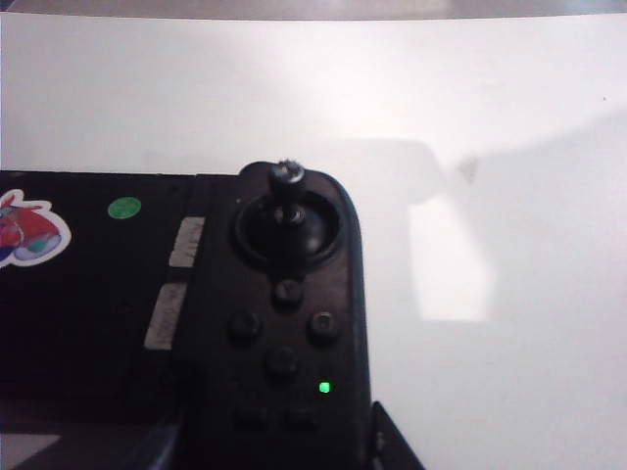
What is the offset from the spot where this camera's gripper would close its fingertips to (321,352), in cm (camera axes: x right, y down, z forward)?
(0.9, -1.1, 0.1)

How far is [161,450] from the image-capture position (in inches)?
3.14

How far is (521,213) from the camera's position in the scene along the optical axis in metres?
0.173

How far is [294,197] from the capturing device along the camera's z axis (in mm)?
112

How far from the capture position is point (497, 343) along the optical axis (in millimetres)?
144

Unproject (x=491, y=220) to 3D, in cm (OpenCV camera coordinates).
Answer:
(6.6, -0.5, 17.2)

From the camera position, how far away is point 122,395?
4.02 inches

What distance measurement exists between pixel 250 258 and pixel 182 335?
0.080ft

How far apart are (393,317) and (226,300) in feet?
0.213

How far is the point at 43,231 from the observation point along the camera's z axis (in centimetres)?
13.5

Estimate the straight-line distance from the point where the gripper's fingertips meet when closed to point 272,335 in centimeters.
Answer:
1.5

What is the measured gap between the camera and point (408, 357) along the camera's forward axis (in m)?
0.141

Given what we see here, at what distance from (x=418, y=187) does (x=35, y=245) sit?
13.5 cm

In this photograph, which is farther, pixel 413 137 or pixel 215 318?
pixel 413 137

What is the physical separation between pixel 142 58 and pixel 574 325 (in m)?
0.227

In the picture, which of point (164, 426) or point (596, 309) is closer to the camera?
point (164, 426)

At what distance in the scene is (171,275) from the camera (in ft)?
0.404

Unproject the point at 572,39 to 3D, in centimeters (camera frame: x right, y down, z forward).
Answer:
(13.7, -10.5, 24.1)

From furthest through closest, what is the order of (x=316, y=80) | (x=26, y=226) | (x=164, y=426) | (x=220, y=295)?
(x=316, y=80) → (x=26, y=226) → (x=220, y=295) → (x=164, y=426)

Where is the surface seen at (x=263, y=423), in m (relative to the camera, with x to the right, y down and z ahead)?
(-0.011, 0.037, 0.087)

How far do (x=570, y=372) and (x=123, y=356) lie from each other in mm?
130

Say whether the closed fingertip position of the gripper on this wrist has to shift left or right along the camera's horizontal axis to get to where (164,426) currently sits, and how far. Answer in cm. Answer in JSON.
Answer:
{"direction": "left", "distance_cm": 2.0}

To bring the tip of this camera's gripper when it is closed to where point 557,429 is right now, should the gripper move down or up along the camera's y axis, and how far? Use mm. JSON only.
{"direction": "down", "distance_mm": 20}

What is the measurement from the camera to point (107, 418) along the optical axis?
0.338 ft

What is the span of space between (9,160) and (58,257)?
0.297 ft

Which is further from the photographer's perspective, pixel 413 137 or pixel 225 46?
pixel 225 46

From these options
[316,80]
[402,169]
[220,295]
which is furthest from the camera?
[316,80]
